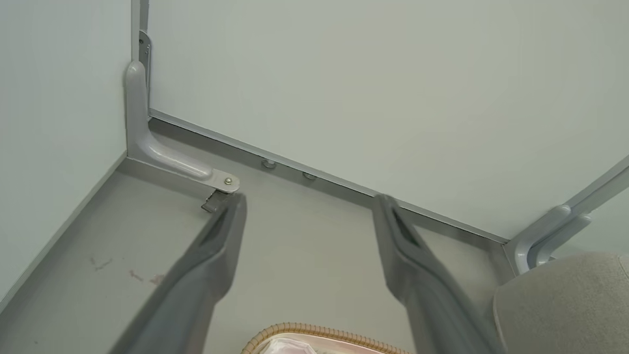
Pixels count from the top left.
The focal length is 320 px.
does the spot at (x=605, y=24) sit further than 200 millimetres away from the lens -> yep
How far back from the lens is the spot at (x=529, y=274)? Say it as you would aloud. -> five hundred sixty-five millimetres
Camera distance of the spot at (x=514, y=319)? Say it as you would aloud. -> five hundred thirty-eight millimetres
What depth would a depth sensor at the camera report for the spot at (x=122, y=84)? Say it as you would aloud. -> four hundred fifty-three millimetres
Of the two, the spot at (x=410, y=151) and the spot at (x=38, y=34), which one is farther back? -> the spot at (x=410, y=151)
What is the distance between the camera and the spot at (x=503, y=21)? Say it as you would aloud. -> four hundred ninety-five millimetres
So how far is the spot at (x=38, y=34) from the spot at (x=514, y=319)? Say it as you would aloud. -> seven hundred fifty-one millimetres
